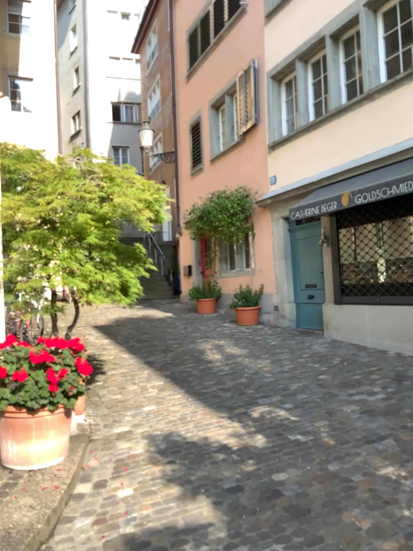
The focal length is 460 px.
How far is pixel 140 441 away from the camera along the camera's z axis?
356cm

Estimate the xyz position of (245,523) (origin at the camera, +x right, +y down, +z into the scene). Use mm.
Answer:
(199, 1309, 2398)

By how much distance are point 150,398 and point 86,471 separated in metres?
1.61

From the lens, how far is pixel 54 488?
2.70m

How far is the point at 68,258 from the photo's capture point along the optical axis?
3.55 meters

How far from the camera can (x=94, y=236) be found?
358 centimetres

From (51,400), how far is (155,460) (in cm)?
86

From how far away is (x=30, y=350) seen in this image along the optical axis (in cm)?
295

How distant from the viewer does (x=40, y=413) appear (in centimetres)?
294

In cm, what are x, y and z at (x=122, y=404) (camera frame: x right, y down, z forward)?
(-83, 128, 447)

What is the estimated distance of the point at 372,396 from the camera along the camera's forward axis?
4.34 metres

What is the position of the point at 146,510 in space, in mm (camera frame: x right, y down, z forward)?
(-346, 1337, 2582)

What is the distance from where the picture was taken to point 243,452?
3.29 metres

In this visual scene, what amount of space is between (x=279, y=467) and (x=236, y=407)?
51.0 inches

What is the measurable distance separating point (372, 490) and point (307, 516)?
0.49 metres

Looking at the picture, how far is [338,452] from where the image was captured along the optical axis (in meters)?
3.18
